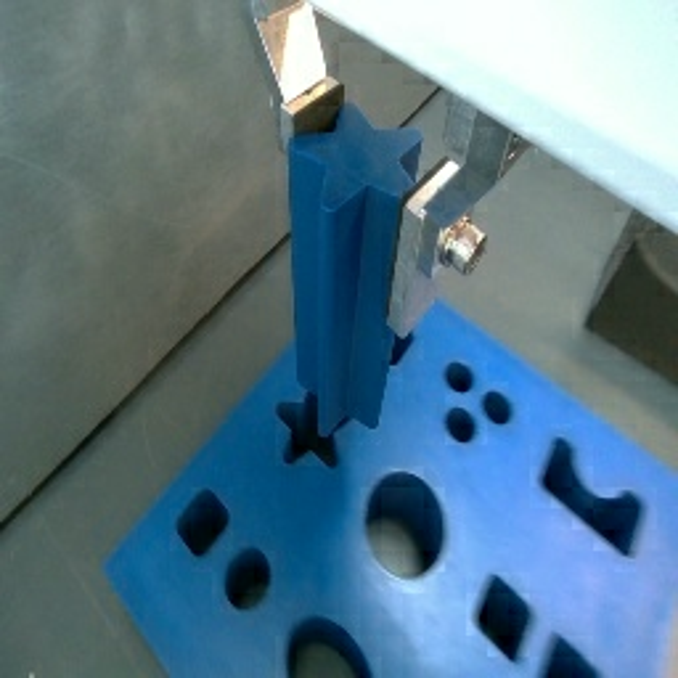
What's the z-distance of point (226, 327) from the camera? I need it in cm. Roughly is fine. About 34 centimeters
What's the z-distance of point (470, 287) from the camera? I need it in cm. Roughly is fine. About 38 centimeters
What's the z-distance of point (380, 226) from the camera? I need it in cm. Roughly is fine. About 12 centimeters
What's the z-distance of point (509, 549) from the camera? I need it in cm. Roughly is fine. About 22 centimeters
